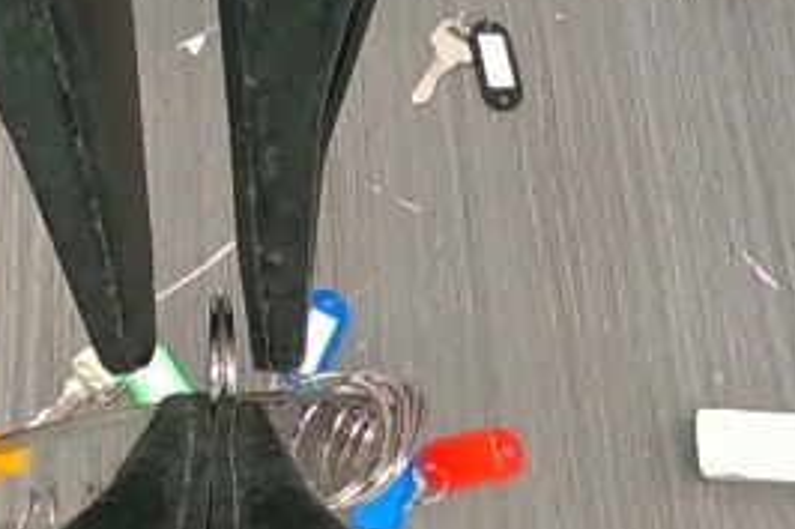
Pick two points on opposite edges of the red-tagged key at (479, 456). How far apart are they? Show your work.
True size ≈ 4.7 cm
Opposite edges: (418, 467), (522, 450)
Size in the image = √((522 - 418)² + (467 - 450)²) = 105 px
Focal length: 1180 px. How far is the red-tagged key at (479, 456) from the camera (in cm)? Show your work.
Distance = focal length × true size / size in the image = 1180 × 4.7 / 105 = 52.8 cm
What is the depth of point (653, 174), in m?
0.570
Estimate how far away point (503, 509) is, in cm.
50.6
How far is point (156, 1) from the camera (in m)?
0.567
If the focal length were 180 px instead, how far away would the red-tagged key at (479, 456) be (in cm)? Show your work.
Distance = focal length × true size / size in the image = 180 × 4.7 / 105 = 8.1 cm
